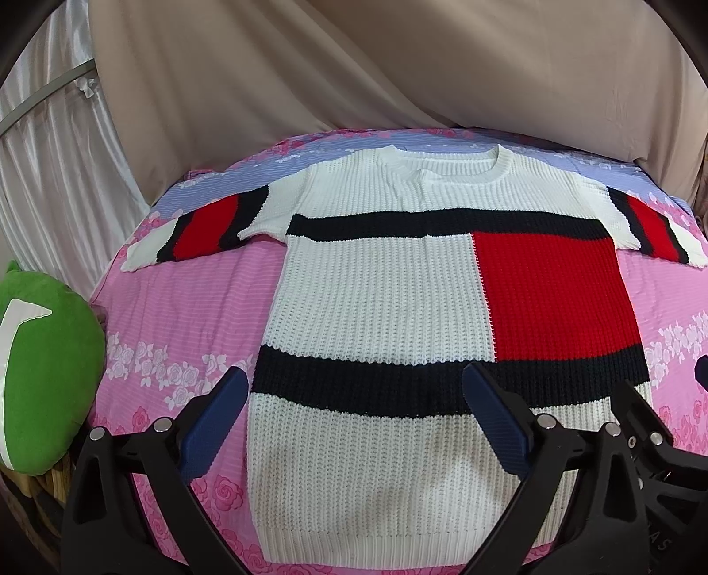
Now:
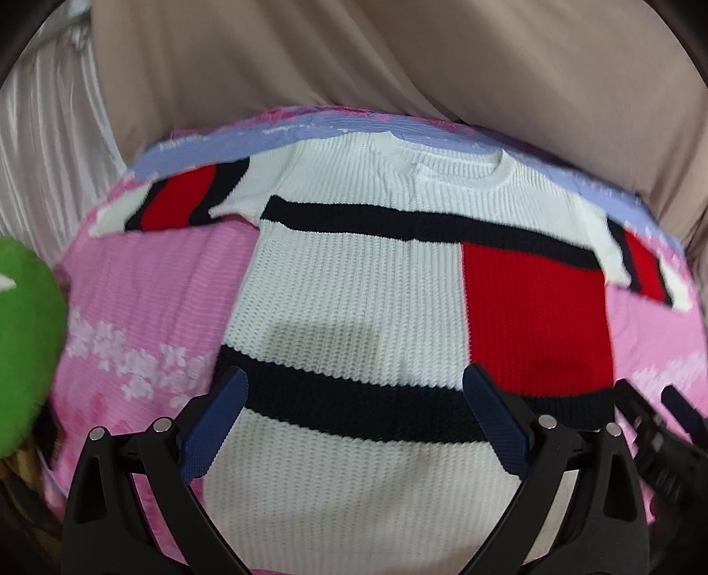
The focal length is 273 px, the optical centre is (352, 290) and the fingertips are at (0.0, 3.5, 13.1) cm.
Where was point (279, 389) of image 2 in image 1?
[318, 380]
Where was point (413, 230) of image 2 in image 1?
[426, 228]
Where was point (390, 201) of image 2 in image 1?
[401, 205]
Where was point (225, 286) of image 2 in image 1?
[261, 297]
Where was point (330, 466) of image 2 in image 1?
[372, 447]
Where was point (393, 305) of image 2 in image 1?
[416, 293]
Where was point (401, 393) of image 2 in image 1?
[432, 370]
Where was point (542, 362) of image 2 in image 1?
[564, 328]
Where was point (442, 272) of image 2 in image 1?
[457, 260]
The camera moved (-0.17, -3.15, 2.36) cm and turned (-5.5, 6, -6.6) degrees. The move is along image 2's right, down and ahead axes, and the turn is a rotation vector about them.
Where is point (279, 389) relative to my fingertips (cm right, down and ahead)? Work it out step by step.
Match in image 1: (318, 380)
Lens distortion: too large to triangulate
Depth by eye ~ 21.6 cm
Right of the camera ~ -6.2 cm
Down from the camera ~ 8.5 cm
Offset = (right, down, depth) - fingertips = (-6.2, 8.5, 21.6) - (0.0, 3.5, 13.1) = (-6.2, 5.0, 8.5) cm
Is that point where the fingertips would close? no
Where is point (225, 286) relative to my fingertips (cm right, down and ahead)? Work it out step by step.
Match in image 1: (261, 297)
Lens distortion: small
With the camera's turn undone = (261, 297) rotated by (5.5, -6, 6.6) degrees = (229, 258)
Shift in y = 258 - 286 = -28 px
Pixels from centre = 258 - 290 = -32 px
Depth = (focal length * move down - pixels from centre * move ahead) / shift = (273 * (-3.15) - (-32) * 2.36) / (-28) = (-859.95 - (-75.52)) / (-28) = -784.43 / (-28) = 28.0 cm
Right of the camera ~ -14.1 cm
Down from the camera ~ -0.4 cm
Offset = (right, down, depth) - fingertips = (-14.1, -0.4, 28.0) - (0.0, 3.5, 13.1) = (-14.1, -3.9, 14.9) cm
Is that point where the fingertips would close? no
